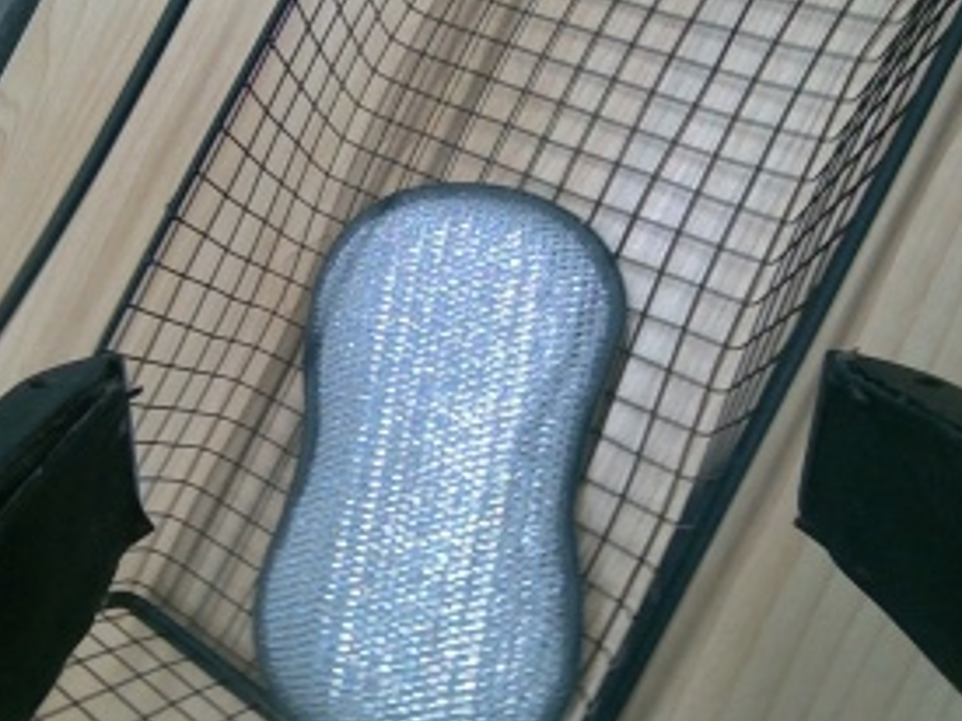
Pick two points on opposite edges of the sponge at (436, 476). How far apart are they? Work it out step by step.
Physical span: about 8.1 cm
Edge pixels: (304, 458), (574, 495)
Span in pixels = sqrt((574 - 304)^2 + (495 - 458)^2) = 273 px
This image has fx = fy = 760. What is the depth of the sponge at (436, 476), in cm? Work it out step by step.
Distance = focal length * physical span / span in pixels = 760 * 8.1 / 273 = 22.5 cm
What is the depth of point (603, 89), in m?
0.24
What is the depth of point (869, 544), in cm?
8.0
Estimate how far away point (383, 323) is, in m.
0.23
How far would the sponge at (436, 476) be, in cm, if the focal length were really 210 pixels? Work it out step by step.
Distance = focal length * physical span / span in pixels = 210 * 8.1 / 273 = 6.2 cm
